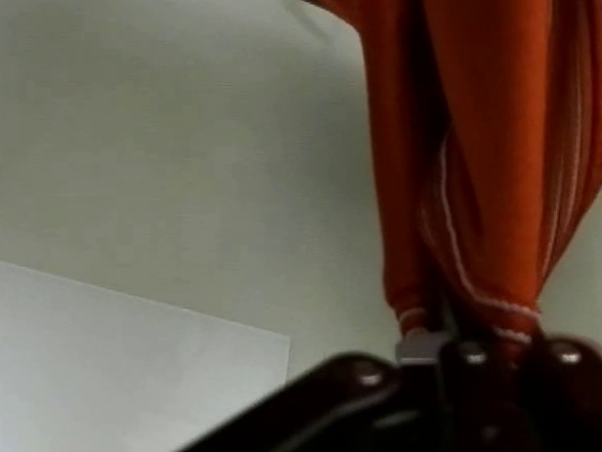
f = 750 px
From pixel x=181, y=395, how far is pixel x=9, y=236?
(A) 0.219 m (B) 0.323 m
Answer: (B) 0.323 m
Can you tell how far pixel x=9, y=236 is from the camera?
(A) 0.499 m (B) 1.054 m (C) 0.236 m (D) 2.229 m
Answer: (B) 1.054 m
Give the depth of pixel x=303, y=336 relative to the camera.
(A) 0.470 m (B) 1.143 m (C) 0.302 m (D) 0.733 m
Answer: (B) 1.143 m
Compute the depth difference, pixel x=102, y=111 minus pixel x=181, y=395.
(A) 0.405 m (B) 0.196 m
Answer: (B) 0.196 m
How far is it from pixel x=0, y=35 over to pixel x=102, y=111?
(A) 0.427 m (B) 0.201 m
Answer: (B) 0.201 m
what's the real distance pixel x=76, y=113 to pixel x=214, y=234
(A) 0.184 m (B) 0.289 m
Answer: (B) 0.289 m
